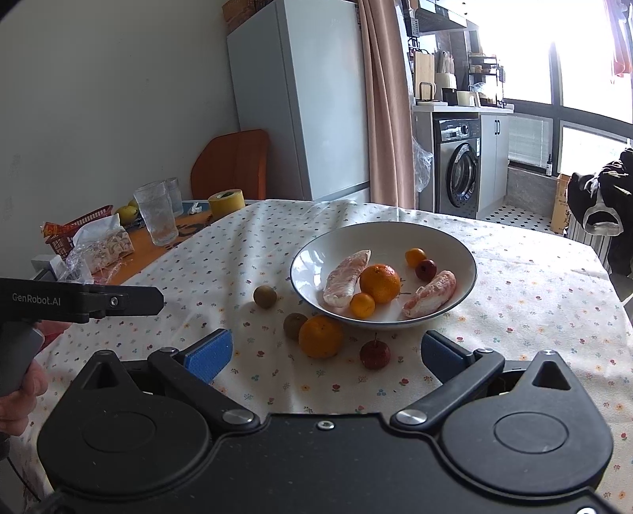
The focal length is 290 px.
- Estimate the distance that separates the spot at pixel (572, 296) and the spot at pixel (135, 424).
A. 40.0 centimetres
B. 23.9 centimetres
- A
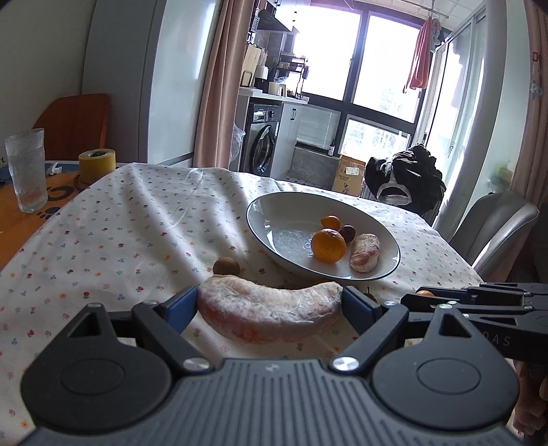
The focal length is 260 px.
- Estimate the distance that separates the spot at pixel (361, 38) and the spot at pixel (438, 309).
A. 298.6 centimetres
B. 501.6 centimetres
- A
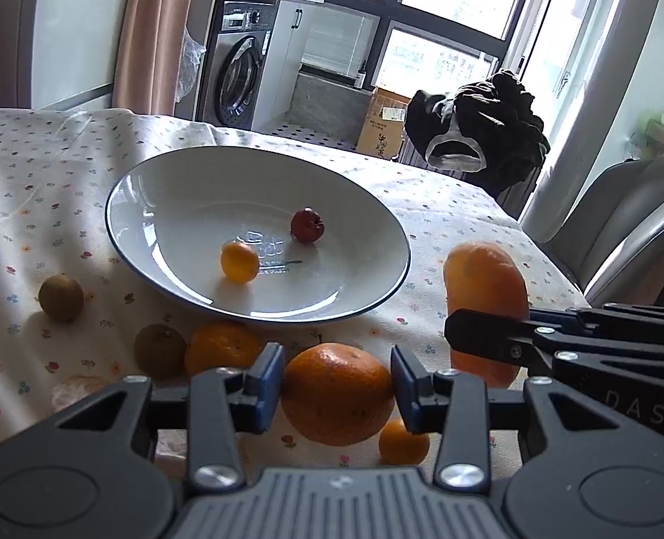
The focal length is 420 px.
- Estimate the distance that separates the spot at pixel (271, 208) and the spot at pixel (517, 1).
A. 258.1 centimetres
B. 489.8 centimetres
C. 929.4 centimetres
- A
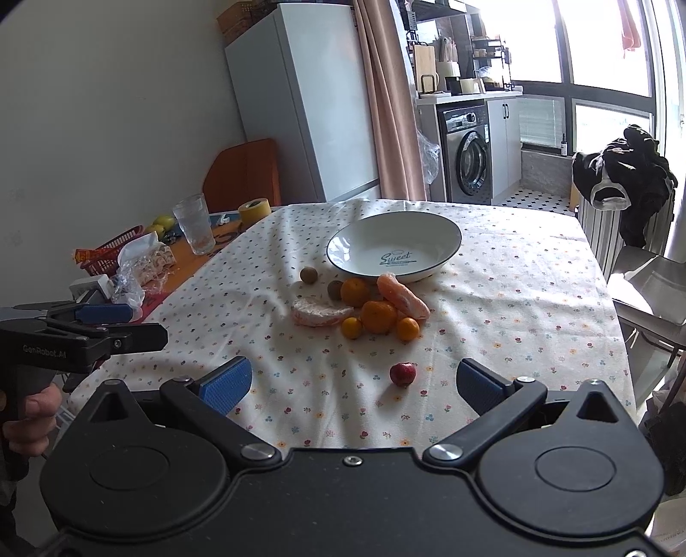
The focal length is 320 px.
- Estimate the distance that separates the spot at pixel (550, 407) and the spot at pixel (178, 55).
A. 86.3 centimetres
B. 171.8 centimetres
- B
